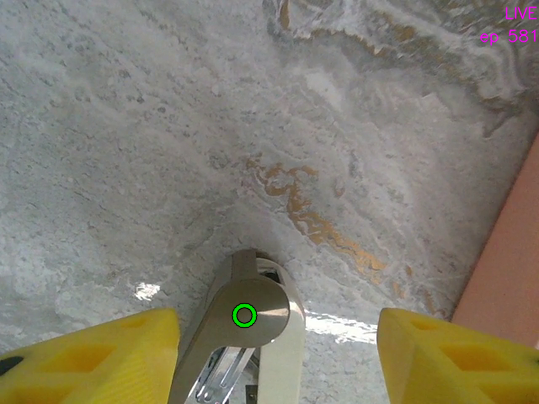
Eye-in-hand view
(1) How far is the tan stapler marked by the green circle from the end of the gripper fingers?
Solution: About 18 mm.
